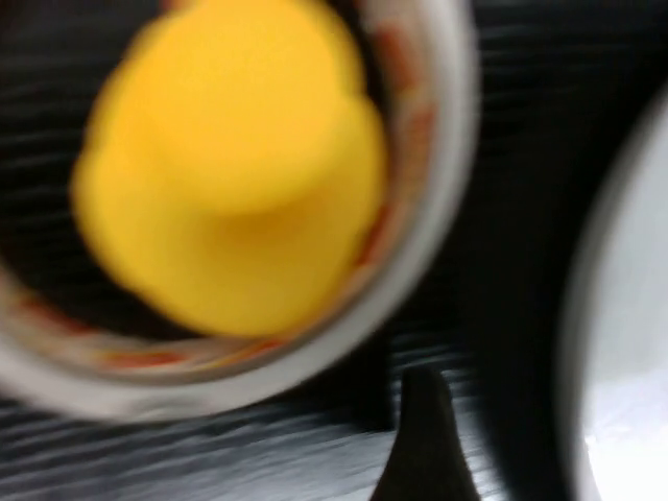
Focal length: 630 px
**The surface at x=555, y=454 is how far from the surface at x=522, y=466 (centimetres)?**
0.8 centimeters

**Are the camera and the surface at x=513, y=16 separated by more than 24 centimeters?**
no

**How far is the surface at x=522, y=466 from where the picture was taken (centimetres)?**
13.8 centimeters

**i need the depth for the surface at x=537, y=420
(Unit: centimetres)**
13.8 centimeters

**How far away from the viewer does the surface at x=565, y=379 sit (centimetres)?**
13.9 centimeters

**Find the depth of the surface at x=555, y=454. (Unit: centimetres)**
14.0 centimeters

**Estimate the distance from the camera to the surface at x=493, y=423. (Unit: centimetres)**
13.5 centimeters

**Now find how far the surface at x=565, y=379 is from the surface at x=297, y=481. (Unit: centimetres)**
6.2 centimeters

